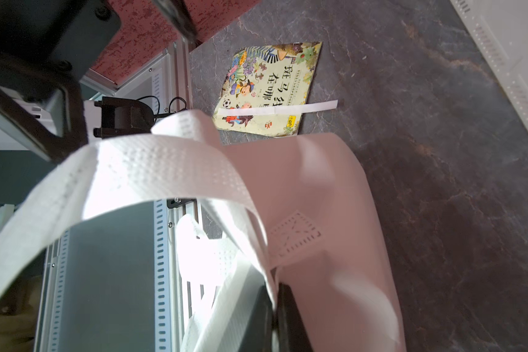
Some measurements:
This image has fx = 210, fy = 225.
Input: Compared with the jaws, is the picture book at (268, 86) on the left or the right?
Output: left
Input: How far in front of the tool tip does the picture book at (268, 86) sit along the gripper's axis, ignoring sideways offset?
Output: 0.342 meters
